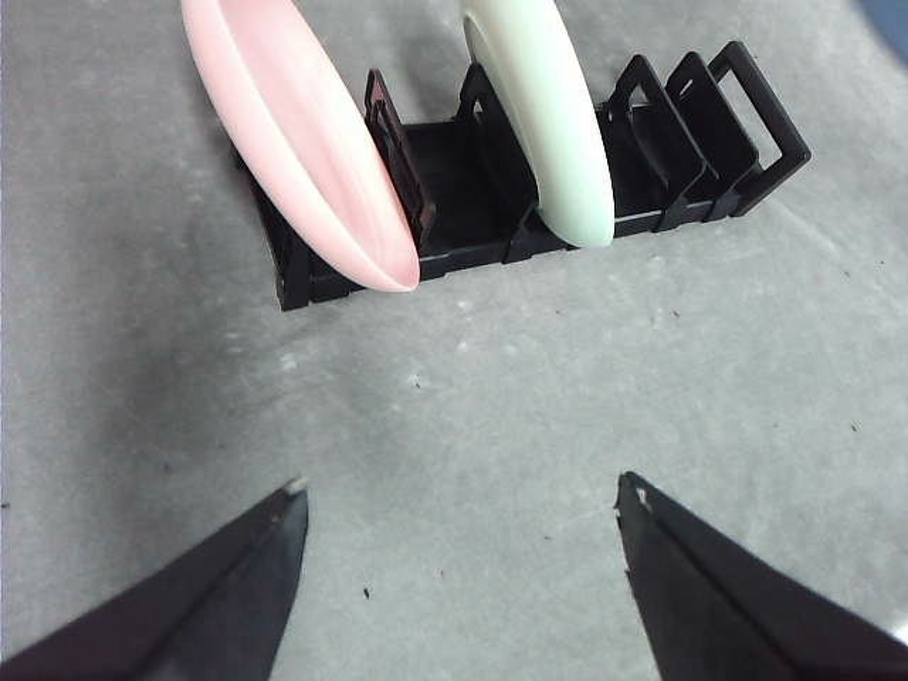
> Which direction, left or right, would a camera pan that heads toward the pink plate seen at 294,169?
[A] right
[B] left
[B]
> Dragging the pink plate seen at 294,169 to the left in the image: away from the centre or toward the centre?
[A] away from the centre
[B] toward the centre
[A]
